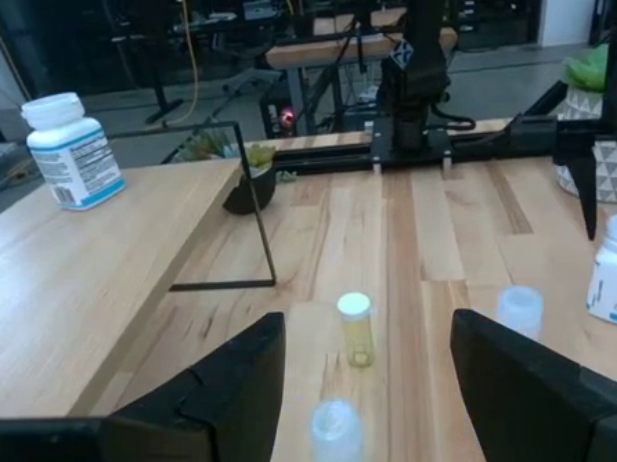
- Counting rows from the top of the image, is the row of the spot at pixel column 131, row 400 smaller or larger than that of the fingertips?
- The row number is larger for the spot at pixel column 131, row 400.
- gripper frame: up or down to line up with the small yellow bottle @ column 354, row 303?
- The gripper should go down.
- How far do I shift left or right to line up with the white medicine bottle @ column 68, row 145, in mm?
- Best guess: 206 millimeters left.
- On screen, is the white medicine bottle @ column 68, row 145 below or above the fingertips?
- The white medicine bottle @ column 68, row 145 appears above the fingertips in the photo.
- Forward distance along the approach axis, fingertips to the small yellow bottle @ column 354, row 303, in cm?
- Still 22.2 centimeters.
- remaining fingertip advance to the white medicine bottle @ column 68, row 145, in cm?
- 24.7 centimeters more.
